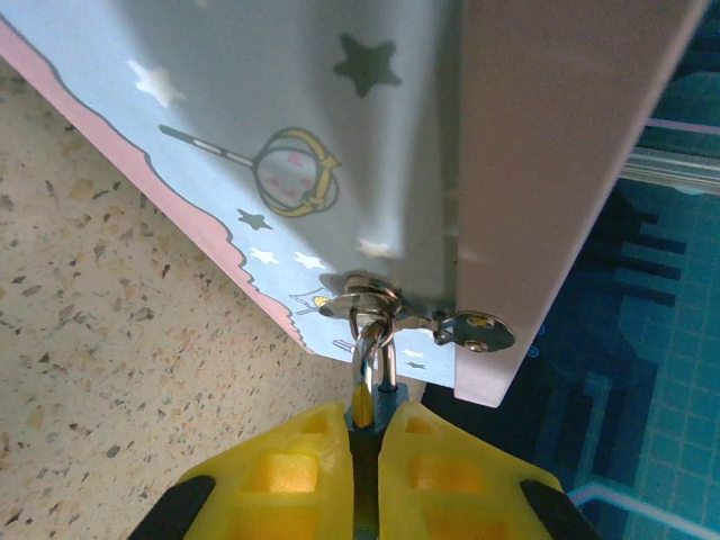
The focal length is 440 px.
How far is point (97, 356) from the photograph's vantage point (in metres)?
0.099

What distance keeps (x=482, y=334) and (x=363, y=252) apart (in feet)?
0.117

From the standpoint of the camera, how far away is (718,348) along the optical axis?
23.99 inches

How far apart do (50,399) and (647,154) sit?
0.824m

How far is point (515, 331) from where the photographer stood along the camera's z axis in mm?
90

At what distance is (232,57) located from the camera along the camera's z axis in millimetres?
50

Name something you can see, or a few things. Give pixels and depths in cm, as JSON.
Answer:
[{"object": "hasp", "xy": [370, 298], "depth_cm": 9.1}]

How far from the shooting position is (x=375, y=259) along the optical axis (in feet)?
0.265

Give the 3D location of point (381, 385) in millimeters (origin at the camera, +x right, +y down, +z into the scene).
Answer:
(5, 24, 91)

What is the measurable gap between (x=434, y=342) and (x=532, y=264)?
49 mm

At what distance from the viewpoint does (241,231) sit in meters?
0.088

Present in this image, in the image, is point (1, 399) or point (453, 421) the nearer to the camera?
point (1, 399)

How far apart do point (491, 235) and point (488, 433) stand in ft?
2.139

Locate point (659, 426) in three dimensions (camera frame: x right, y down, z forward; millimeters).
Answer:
(413, 217, 596)

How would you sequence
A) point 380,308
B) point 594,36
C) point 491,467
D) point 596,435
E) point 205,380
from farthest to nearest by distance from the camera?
point 596,435
point 205,380
point 380,308
point 491,467
point 594,36

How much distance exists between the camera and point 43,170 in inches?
3.05

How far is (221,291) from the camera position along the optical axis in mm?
135

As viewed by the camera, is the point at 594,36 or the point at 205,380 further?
the point at 205,380
